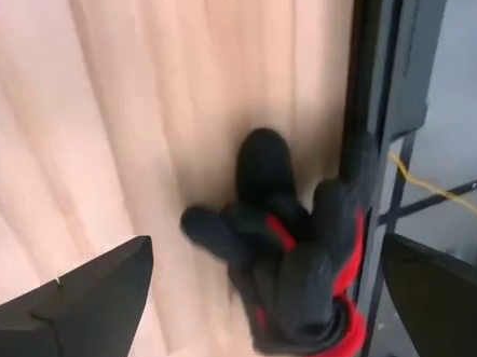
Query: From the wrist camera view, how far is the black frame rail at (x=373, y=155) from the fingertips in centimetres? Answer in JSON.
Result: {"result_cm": 11.5}
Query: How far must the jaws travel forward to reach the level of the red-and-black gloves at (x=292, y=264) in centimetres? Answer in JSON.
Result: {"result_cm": 4.6}
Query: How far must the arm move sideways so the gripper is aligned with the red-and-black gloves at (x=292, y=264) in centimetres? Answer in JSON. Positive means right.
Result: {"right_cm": 1.6}
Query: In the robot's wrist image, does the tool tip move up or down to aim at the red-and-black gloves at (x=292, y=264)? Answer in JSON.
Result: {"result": "down"}
